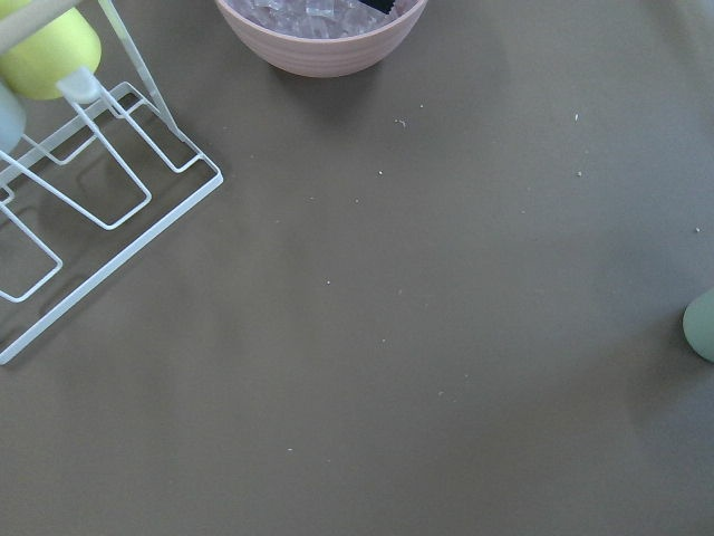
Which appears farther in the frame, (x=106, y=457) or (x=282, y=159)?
(x=282, y=159)

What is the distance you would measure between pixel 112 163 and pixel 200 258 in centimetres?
11.9

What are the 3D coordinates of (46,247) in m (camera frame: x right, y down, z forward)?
(-0.232, -0.018, 0.387)

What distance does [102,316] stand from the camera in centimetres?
41.1

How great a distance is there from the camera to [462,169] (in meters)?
0.466

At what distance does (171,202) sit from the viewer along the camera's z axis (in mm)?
442

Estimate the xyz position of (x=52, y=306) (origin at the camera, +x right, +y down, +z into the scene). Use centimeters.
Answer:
(-24.1, 2.8, 41.0)

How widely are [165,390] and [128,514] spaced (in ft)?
0.290

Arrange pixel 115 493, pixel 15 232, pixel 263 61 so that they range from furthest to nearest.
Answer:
pixel 263 61 → pixel 15 232 → pixel 115 493

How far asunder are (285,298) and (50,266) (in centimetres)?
19.1

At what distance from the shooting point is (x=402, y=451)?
392 mm

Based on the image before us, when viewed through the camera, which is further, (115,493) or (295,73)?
(295,73)

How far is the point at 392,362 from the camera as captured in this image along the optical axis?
0.411 m

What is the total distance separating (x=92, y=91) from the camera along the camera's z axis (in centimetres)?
28.9

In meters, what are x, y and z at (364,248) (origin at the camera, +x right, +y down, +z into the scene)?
(0.006, -0.019, 0.439)

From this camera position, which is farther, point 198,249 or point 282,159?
point 282,159

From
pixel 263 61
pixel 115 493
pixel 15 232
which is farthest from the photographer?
pixel 263 61

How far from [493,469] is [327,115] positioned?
0.331 m

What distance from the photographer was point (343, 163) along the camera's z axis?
1.515 ft

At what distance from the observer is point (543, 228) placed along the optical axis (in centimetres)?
45.3

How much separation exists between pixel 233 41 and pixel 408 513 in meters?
0.440

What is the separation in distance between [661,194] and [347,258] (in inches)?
11.46

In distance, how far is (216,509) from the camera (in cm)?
37.3
